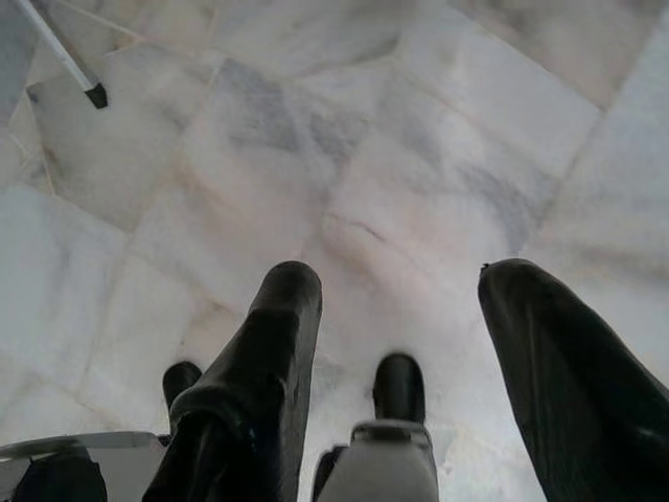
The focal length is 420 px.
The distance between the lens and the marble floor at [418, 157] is 0.637 m.
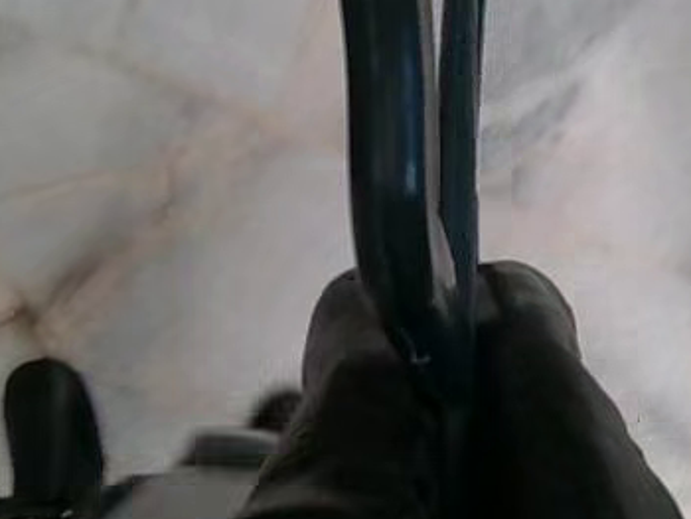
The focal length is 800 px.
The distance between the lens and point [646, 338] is 0.603 m.
